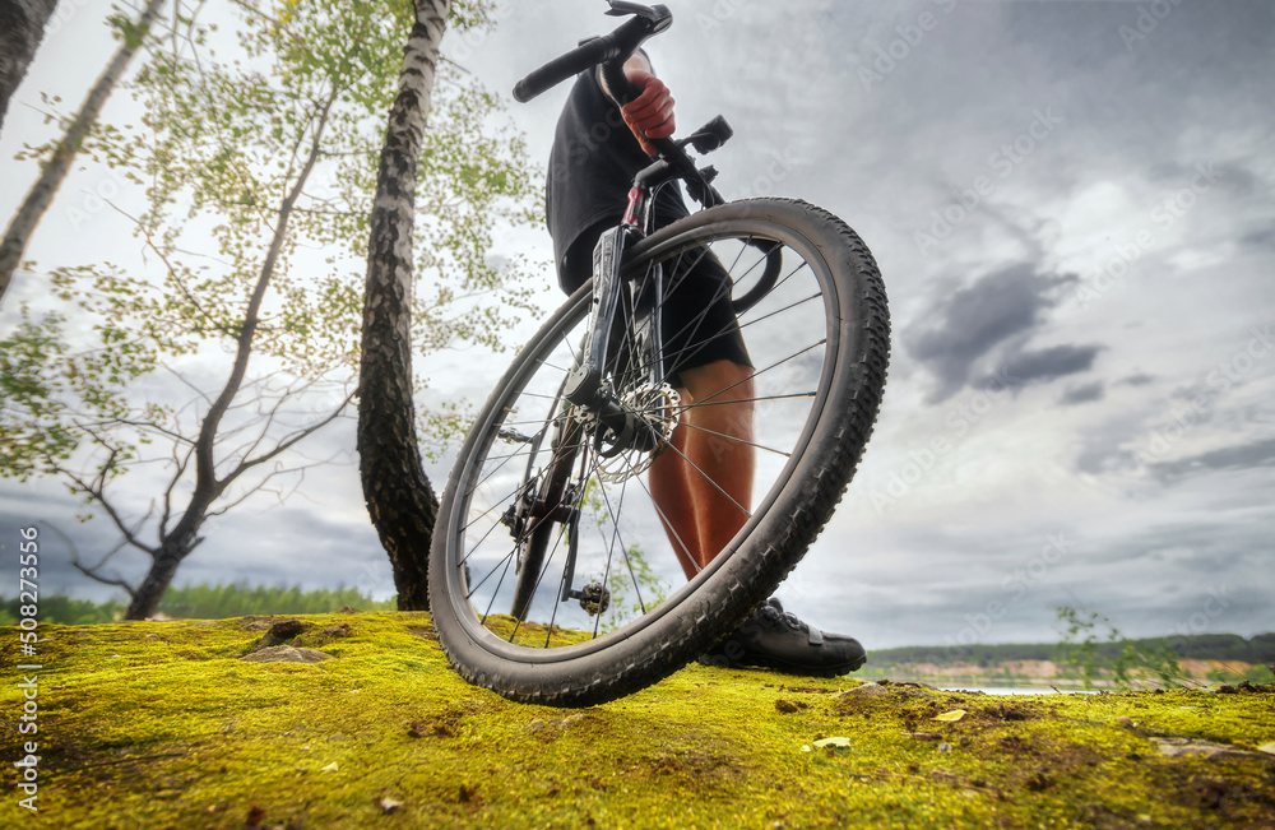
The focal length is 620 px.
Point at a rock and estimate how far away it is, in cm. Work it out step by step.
Position in the image: (286, 655)
Edges: (241, 657), (332, 657)
Span in the image = 332 - 241 = 91 px
Physical span: about 15.0 cm
Distance from the camera = focal length * physical span / span in the image = 620 * 15.0 / 91 = 102.2 cm
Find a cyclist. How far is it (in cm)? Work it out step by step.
Position in the image: (694, 357)
Edges: (587, 72), (786, 668)
Span in the image = sqrt((786 - 587)^2 + (668 - 72)^2) = 628 px
Physical span: about 129.5 cm
Distance from the camera = focal length * physical span / span in the image = 620 * 129.5 / 628 = 127.9 cm
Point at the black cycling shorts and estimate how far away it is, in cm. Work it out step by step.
Position in the image: (684, 306)
Edges: (574, 242), (750, 360)
Span in the image = sqrt((750 - 574)^2 + (360 - 242)^2) = 212 px
Physical span: about 44.1 cm
Distance from the camera = focal length * physical span / span in the image = 620 * 44.1 / 212 = 129.0 cm
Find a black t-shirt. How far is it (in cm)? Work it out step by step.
Position in the image: (596, 167)
Edges: (590, 246), (593, 70)
Span in the image = sqrt((593 - 590)^2 + (246 - 70)^2) = 176 px
Physical span: about 39.4 cm
Distance from the camera = focal length * physical span / span in the image = 620 * 39.4 / 176 = 138.8 cm
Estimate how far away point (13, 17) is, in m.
1.231
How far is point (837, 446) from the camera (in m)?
0.715
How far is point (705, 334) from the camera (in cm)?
129.5
